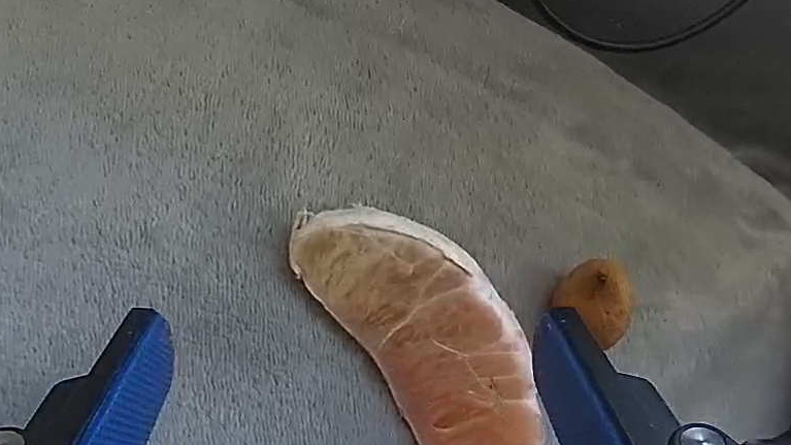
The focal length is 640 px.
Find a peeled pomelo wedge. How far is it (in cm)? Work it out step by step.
Location: (446, 342)
Endpoints: (391, 392), (518, 323)
Apparent span = √((518 - 391)² + (392 - 323)²) = 145 px
Real span ≈ 3.7 cm
Depth = focal length · real span / apparent span = 640 · 3.7 / 145 = 16.3 cm
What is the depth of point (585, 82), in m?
0.234
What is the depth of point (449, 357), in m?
0.154
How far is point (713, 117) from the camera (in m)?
0.285
